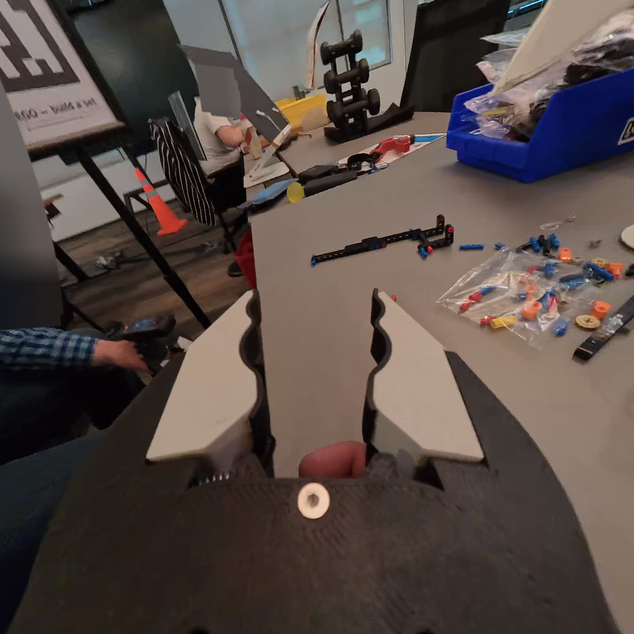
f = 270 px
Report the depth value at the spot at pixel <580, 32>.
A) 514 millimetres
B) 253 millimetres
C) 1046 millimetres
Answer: B)
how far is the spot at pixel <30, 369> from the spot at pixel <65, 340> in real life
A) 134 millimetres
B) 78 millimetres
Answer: B)
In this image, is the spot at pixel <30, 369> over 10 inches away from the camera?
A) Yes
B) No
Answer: A)
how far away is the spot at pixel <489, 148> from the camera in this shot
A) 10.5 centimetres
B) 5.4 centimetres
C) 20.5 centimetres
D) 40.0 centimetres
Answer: D)
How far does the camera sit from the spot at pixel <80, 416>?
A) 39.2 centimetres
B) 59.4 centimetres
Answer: B)
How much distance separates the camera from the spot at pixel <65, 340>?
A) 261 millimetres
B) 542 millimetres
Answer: B)
